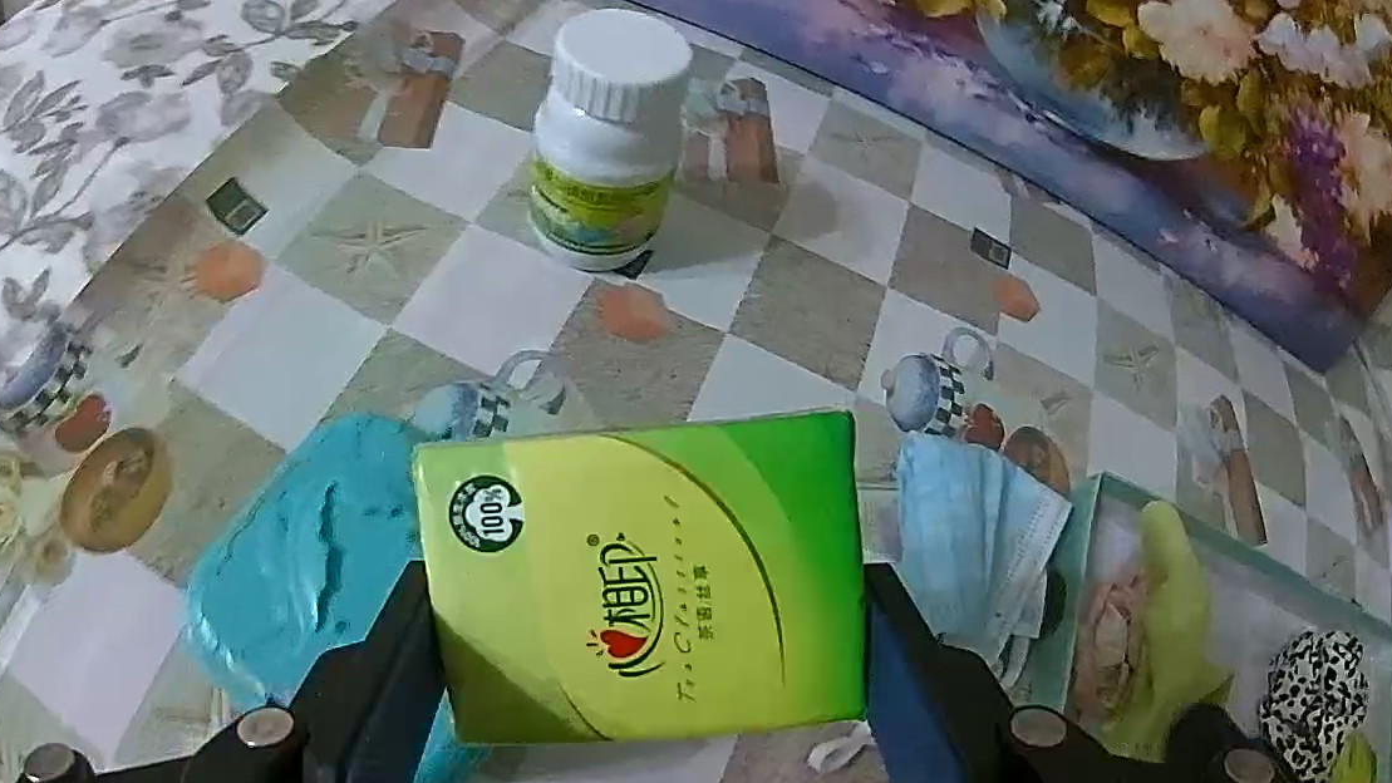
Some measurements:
Q: Pushing the floral cloth at (78, 82) from its right side in the image, would it travel toward the edge or the middle of the photo?
A: the edge
Q: A list sorted from nearest to farthest from the camera puts the green tissue pack before the white jar. Is that order correct or wrong?
A: correct
Q: Imagine walking toward the camera from a point far beyond both objects along its line of sight. Which would you reach first, the green tissue pack or the white jar?
A: the white jar
